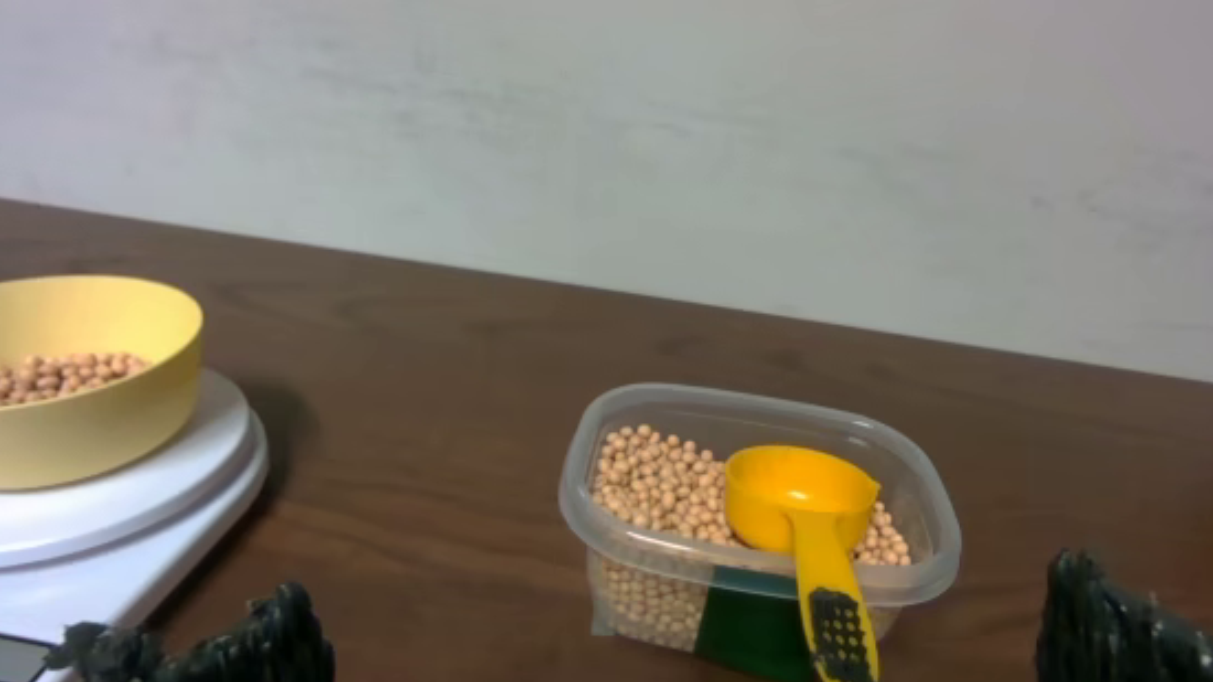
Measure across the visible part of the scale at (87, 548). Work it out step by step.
Physical span ≈ 6.9 cm
Edges: (17, 493), (147, 616)
Span in the image = sqrt((147 - 17)^2 + (616 - 493)^2) = 179 px
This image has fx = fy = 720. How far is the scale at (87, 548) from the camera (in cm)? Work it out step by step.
Depth = focal length * physical span / span in the image = 720 * 6.9 / 179 = 27.8 cm
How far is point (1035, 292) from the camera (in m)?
0.614
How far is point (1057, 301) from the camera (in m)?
0.616
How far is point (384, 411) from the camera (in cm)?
41.9
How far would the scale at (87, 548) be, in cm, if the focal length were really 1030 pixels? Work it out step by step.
Depth = focal length * physical span / span in the image = 1030 * 6.9 / 179 = 39.7 cm
